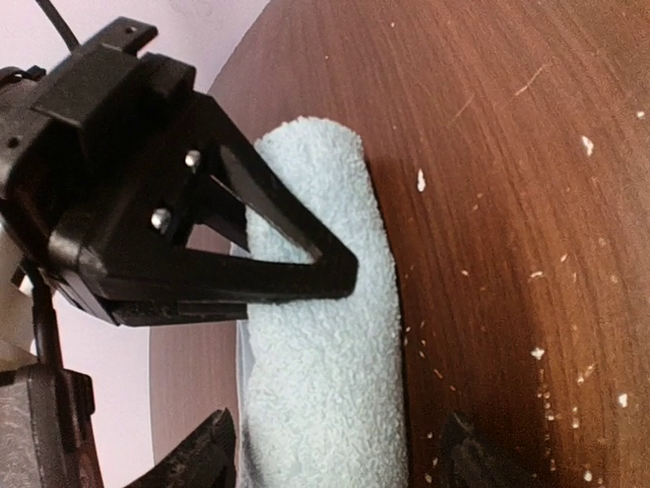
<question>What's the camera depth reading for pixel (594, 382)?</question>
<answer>Looks like 6.8 centimetres.</answer>
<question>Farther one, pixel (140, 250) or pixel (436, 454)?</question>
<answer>Pixel (436, 454) is the more distant one.</answer>
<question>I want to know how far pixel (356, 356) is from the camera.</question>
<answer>The depth is 10.2 centimetres.</answer>
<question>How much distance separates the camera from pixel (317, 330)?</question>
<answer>10.3 centimetres from the camera.</answer>
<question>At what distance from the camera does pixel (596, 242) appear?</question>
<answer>Roughly 7.5 centimetres from the viewpoint.</answer>
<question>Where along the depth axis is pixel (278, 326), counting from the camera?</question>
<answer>Pixel (278, 326) sits about 10.2 centimetres away.</answer>
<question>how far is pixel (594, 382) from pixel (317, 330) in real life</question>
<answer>Looks like 8.3 centimetres.</answer>
